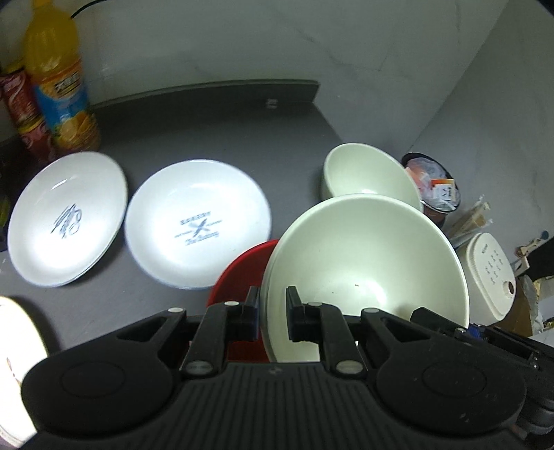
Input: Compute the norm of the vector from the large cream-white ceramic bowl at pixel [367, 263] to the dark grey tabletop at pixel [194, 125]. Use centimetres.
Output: They're about 35.2 cm apart.
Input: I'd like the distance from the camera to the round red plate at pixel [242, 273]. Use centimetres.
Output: About 22.8 cm from the camera.
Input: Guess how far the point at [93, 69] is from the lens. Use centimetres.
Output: The point at [93, 69] sits about 26.6 cm away.
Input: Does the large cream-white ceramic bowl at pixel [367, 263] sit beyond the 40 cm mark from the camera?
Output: no
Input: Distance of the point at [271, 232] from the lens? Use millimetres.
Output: Estimated at 328 mm.
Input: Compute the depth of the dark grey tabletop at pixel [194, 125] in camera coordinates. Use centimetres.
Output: Roughly 39.5 cm from the viewpoint.
